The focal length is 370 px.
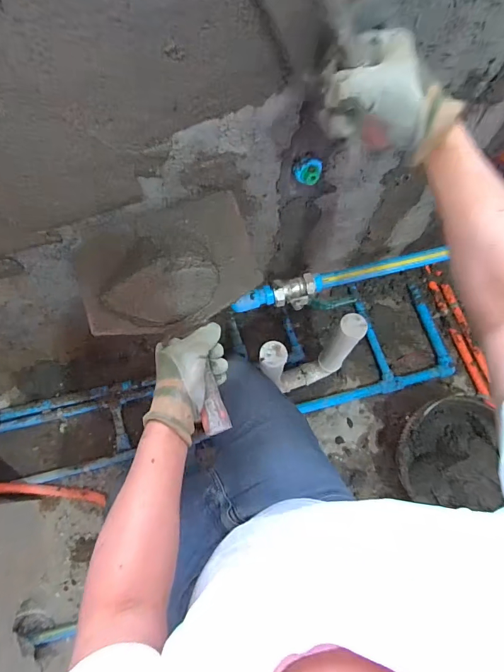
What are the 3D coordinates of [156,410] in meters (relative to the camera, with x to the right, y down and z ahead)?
(-0.111, 0.086, 0.427)

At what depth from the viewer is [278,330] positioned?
978 millimetres

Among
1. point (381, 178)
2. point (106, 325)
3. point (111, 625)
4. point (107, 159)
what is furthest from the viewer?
point (381, 178)

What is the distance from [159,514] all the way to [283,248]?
57.1 centimetres

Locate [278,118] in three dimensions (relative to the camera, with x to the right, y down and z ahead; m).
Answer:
(0.034, -0.279, 0.474)

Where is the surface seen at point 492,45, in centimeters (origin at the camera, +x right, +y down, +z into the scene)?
(30.0, -36.1, 45.8)

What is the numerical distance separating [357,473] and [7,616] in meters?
0.752

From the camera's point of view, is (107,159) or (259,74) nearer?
(259,74)

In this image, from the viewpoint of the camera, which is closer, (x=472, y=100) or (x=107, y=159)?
(x=107, y=159)

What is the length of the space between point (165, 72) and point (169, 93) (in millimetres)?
23

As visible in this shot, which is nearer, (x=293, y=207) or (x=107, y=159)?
(x=107, y=159)

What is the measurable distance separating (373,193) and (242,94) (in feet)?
1.164

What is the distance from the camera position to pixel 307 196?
0.636 metres

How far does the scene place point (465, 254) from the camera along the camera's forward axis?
0.370m

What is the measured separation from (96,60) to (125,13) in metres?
0.051

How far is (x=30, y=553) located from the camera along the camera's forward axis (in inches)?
29.36

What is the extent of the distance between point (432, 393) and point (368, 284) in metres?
0.340

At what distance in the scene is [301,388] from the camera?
36.97 inches

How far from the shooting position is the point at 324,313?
1.038 m

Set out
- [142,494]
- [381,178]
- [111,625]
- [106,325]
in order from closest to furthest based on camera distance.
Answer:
[111,625] < [142,494] < [106,325] < [381,178]

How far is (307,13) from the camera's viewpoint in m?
0.349

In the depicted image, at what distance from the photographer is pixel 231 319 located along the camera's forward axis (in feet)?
3.236

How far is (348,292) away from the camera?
3.439 feet
